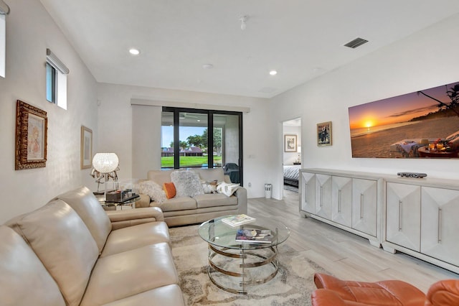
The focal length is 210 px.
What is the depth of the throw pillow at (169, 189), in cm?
369.9
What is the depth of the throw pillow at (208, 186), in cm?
402.3
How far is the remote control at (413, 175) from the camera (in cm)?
249.2
